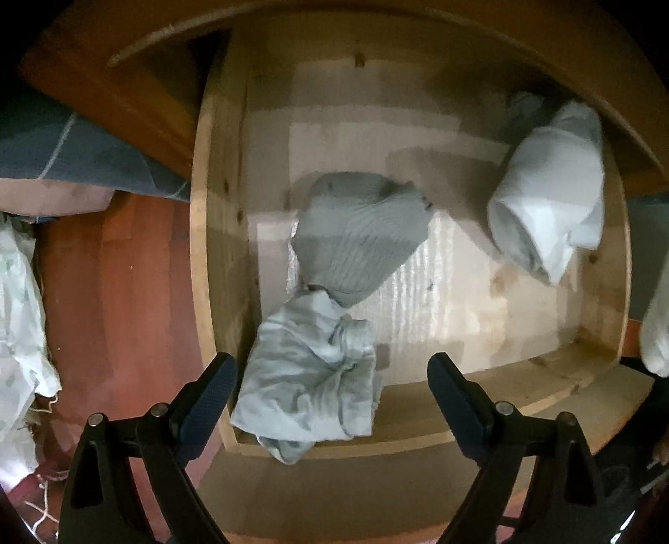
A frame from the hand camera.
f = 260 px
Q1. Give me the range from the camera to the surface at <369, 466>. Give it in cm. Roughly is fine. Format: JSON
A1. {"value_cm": 11}

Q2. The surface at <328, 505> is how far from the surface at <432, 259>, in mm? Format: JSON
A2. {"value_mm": 168}

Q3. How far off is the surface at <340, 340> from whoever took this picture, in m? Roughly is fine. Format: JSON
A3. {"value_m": 0.14}

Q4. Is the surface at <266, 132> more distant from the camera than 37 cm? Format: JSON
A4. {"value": false}

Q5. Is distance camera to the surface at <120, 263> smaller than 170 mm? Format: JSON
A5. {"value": false}

